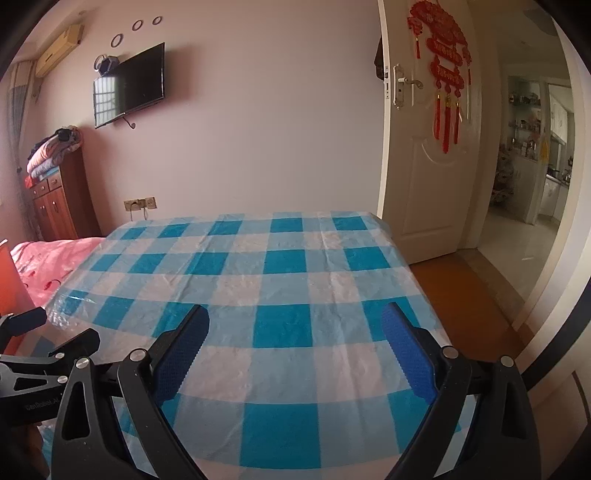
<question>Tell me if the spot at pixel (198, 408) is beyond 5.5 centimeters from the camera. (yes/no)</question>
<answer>Yes</answer>
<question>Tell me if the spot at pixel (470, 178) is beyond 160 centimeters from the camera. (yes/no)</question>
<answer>No</answer>
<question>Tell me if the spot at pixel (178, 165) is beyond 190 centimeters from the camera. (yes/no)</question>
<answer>No</answer>
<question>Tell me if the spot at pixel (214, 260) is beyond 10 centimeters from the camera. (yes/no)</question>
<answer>Yes</answer>
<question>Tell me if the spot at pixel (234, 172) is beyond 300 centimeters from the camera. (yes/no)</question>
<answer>No</answer>
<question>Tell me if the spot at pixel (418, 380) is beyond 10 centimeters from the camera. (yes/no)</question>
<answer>No</answer>
